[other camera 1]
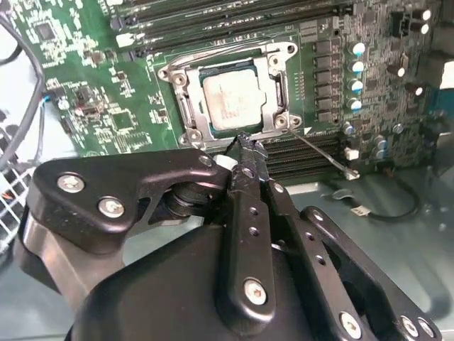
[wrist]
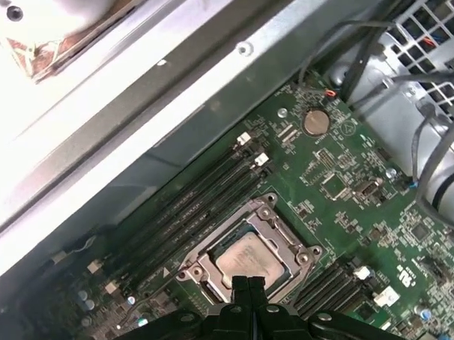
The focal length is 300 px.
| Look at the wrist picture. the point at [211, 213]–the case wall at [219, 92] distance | 6.1 inches |
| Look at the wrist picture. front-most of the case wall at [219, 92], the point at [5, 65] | the case wall at [219, 92] |
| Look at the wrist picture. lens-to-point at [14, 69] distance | 10.5 inches |
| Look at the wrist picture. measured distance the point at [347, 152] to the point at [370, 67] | 3.3 inches |
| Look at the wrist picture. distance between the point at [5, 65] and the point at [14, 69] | 0.3 inches |
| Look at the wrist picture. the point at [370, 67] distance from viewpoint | 10.3 inches |
